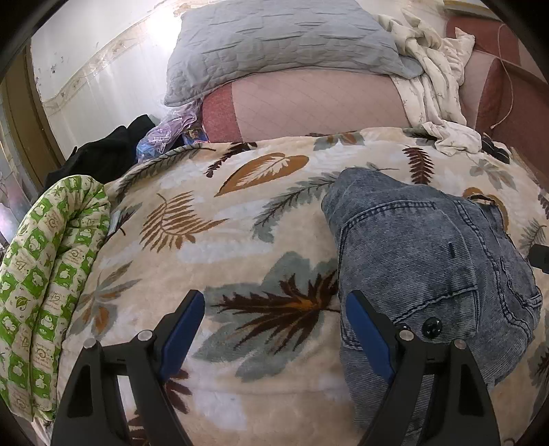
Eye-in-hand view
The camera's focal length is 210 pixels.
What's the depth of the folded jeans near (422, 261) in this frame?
11.8 cm.

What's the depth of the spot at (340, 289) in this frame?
16.6 cm.

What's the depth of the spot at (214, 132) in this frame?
46.6 cm.

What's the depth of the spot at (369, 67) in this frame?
34.2 cm.

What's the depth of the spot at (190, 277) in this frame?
22.7 cm.

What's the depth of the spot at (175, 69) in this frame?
34.8 cm.

